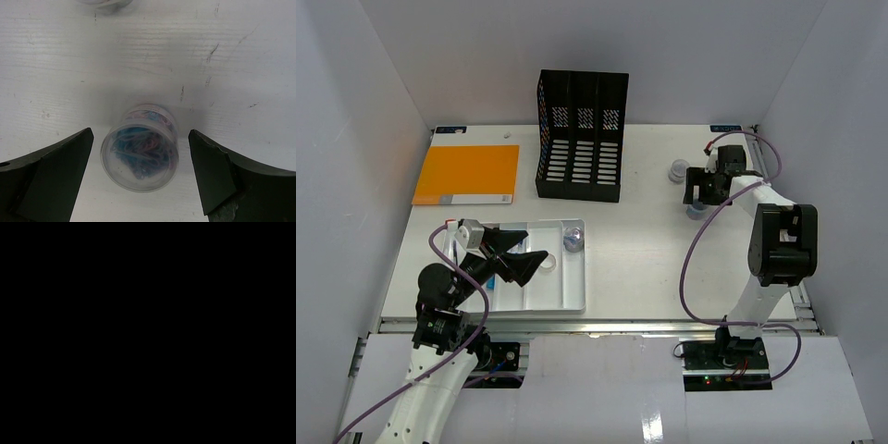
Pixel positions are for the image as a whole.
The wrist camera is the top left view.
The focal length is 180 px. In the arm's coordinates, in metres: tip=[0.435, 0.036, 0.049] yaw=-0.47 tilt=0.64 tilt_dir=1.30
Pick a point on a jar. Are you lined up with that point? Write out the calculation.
Jar: pixel (140, 158)
Going straight down, the gripper lands at: (140, 133)
Gap right in the picture ≈ 0.002 m
Gap up in the picture ≈ -0.013 m
Picture right, in the arm's axes = (cos(yaw), sin(yaw)) = (cos(-0.47), sin(-0.47)) = (0.892, -0.453)
Picture up, in the arm's axes = (-sin(yaw), cos(yaw)) = (0.453, 0.892)
Move = gap right × picture right + gap up × picture up = 0.002 × (0.892, -0.453) + (-0.013) × (0.453, 0.892) = (-0.004, -0.013) m
New position = tip + move = (0.435, 0.036) + (-0.004, -0.013) = (0.431, 0.023) m
Length of the move = √((-0.004)² + (-0.013)²) = 0.014 m
Lined up (within 0.02 m)? 0.014 < 0.02, so yes
